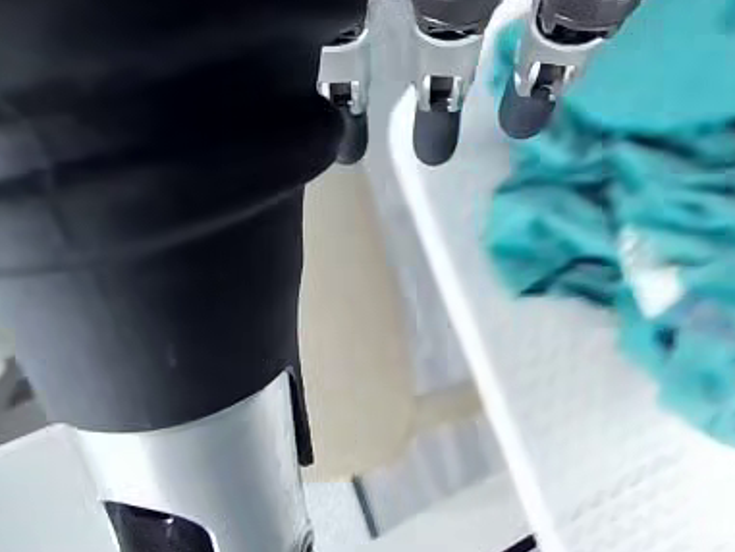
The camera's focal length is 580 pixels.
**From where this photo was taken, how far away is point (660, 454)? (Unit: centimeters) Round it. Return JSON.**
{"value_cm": 39}

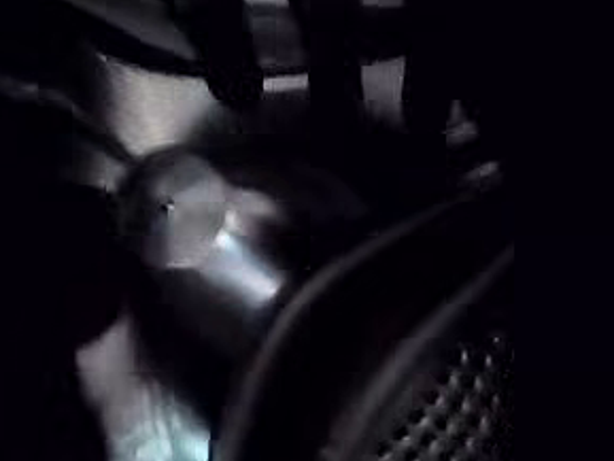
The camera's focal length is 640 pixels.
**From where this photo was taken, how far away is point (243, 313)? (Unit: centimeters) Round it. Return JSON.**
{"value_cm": 15}

